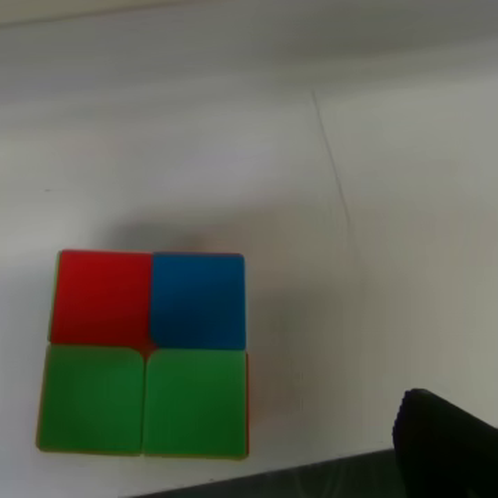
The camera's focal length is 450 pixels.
cube visible ... true
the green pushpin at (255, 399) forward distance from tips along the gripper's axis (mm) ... no green pushpin in view
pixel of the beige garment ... beige garment not visible
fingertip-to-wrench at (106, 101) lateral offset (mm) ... not in view
